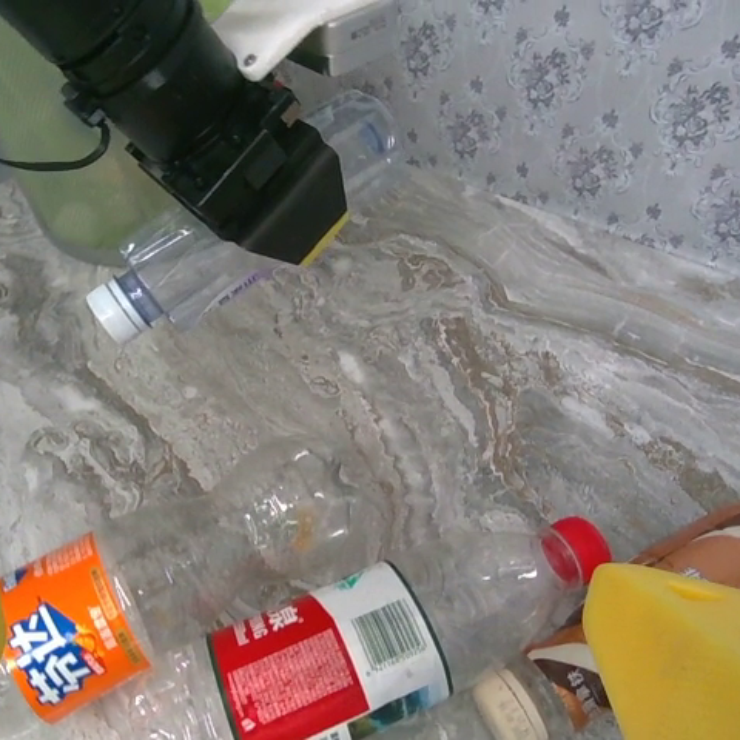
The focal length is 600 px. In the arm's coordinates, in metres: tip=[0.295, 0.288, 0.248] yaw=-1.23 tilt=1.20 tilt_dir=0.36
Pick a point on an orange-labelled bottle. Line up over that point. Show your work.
Orange-labelled bottle: at (62, 640)
Where the gripper would land: below the image
Gap right in the image ≈ -0.106 m
Gap up in the image ≈ 0.054 m
Image right, in the arm's axes = (cos(yaw), sin(yaw)) = (cos(-1.23), sin(-1.23)) = (0.334, -0.942)
Image up, in the arm's axes = (-sin(yaw), cos(yaw)) = (0.942, 0.334)
Move = gap right * image right + gap up * image up = -0.106 * (0.334, -0.942) + 0.054 * (0.942, 0.334) = (0.015, 0.118) m
Goal = tip + move = (0.295, 0.288) + (0.015, 0.118) = (0.310, 0.406) m
Length of the move = sqrt(0.015^2 + 0.118^2) = 0.119 m
Already lined up (within 0.02 m)? 0.119 >= 0.02, so no
